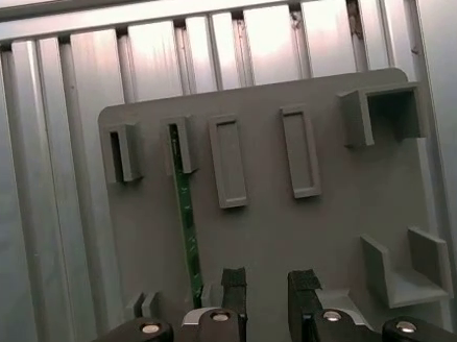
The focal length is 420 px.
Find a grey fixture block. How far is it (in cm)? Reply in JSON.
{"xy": [404, 287], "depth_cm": 24.4}
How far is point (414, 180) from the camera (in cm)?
27.2
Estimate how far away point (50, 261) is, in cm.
27.4
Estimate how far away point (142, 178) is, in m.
0.27
